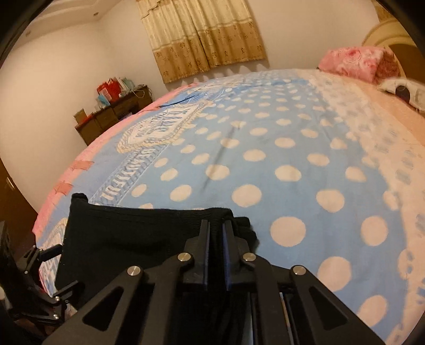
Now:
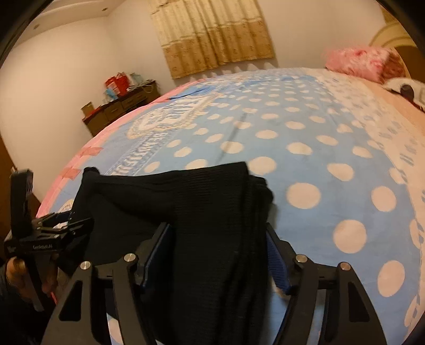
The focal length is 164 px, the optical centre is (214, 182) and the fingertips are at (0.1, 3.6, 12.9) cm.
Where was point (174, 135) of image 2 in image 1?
[161, 152]
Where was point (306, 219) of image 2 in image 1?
[290, 259]
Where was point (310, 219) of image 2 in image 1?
[295, 258]
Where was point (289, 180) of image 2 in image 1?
[274, 214]
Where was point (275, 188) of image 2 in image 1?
[260, 224]
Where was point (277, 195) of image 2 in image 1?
[261, 233]
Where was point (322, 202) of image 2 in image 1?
[308, 238]
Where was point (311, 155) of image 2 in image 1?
[300, 181]
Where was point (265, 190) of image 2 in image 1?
[246, 234]
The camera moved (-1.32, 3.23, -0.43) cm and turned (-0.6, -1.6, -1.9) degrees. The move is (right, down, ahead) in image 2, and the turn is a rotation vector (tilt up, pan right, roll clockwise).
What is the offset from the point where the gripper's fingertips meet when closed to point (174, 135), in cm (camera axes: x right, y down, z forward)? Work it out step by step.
In image 1: (161, 152)
Lens distortion: too large to triangulate
Depth by eye ≈ 33.8 cm
Right of the camera ≈ -8.6 cm
Down from the camera ≈ -10.3 cm
Offset = (right, down, depth) - fingertips = (-8.6, -10.3, 33.8) - (0.1, 3.6, 12.9) = (-8.7, -13.9, 20.9) cm
Would the fingertips close on that exact spot? no
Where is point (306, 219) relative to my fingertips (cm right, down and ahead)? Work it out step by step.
In image 1: (290, 259)
Lens distortion: too large to triangulate
Depth by eye ≈ 11.3 cm
Right of the camera ≈ 7.4 cm
Down from the camera ≈ 3.0 cm
Offset = (right, down, depth) - fingertips = (7.4, 3.0, 11.3) - (0.1, 3.6, 12.9) = (7.3, -0.6, -1.6) cm
Would the fingertips close on that exact spot? no
